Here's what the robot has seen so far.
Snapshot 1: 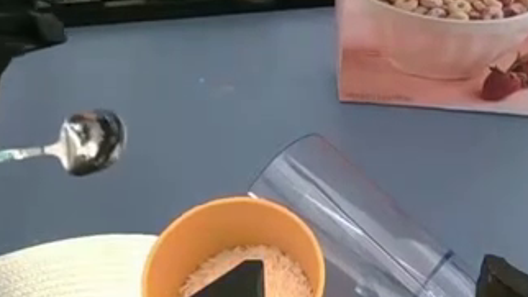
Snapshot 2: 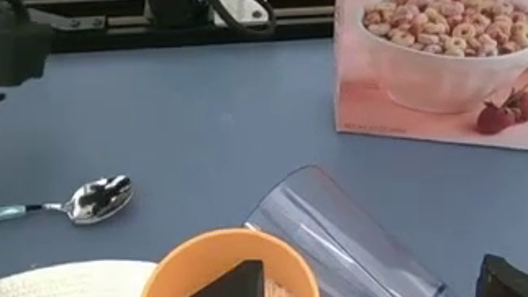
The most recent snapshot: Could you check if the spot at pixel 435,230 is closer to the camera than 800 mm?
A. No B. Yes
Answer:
B. Yes
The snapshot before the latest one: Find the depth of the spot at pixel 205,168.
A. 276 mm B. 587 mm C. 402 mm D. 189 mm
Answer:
C. 402 mm
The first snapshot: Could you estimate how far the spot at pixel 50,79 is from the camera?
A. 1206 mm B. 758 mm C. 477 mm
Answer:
C. 477 mm
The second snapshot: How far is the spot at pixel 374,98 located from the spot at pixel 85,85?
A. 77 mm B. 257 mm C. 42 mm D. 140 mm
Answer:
B. 257 mm
